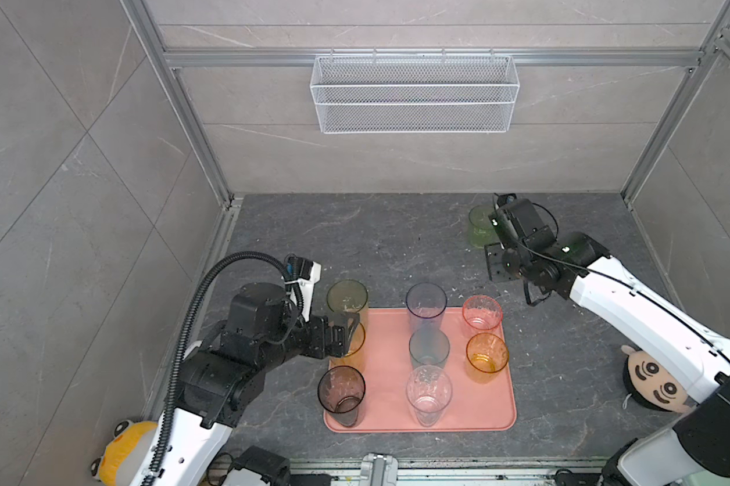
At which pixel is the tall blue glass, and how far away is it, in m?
(426, 301), 0.880 m
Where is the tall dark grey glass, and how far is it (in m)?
(341, 395), 0.833 m
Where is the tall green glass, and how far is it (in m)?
(351, 295), 0.883 m
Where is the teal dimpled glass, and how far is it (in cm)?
(429, 346), 88.4 cm
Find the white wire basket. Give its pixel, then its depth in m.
(392, 102), 0.957 m
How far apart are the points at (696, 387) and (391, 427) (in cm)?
54.6
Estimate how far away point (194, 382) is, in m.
0.467
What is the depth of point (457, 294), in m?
1.022
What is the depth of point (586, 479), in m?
0.763
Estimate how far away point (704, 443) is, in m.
0.454
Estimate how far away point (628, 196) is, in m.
1.262
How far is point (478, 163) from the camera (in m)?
1.193
